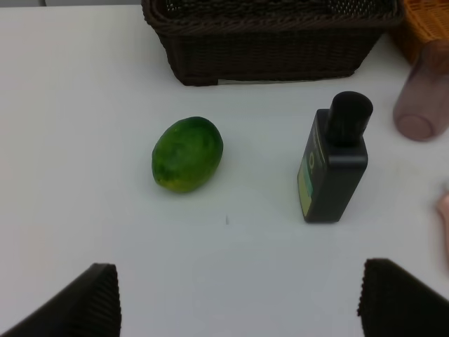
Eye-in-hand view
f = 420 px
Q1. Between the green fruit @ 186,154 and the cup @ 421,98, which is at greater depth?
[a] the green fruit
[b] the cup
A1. b

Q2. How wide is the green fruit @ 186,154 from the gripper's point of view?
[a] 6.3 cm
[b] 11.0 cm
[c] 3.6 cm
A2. a

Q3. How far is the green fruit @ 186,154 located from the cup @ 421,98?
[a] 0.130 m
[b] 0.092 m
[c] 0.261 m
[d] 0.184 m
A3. c

